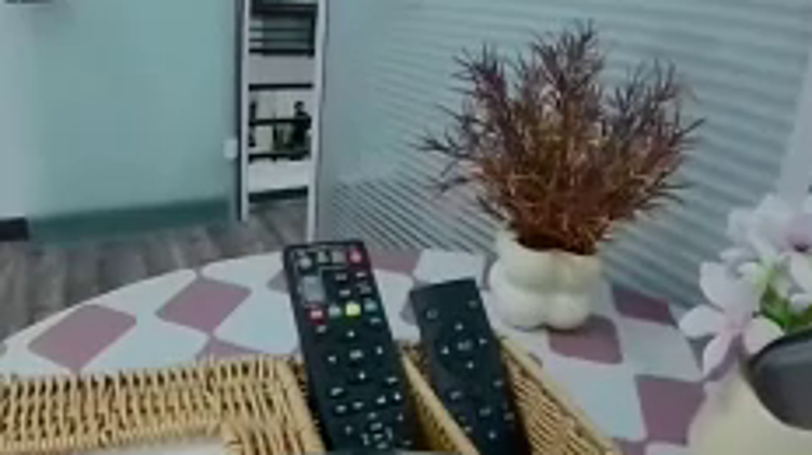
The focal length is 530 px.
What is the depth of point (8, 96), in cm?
179.2
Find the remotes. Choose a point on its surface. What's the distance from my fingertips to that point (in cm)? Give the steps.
Where the fingertips would meet: pixel (396, 449), depth ≈ 11.0 cm
Remotes: pixel (341, 341), depth ≈ 26.8 cm
Forward = object depth - fingertip depth = 26.8 - 11.0 = 15.8 cm
Right of the fingertips ≈ -1.8 cm
Down from the fingertips ≈ 1.7 cm
Total distance = √(forward² + right² + down²) = √(15.8² + (-1.8)² + 1.7²) = 16.0 cm
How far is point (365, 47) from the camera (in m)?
1.130
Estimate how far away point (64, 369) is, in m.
0.368
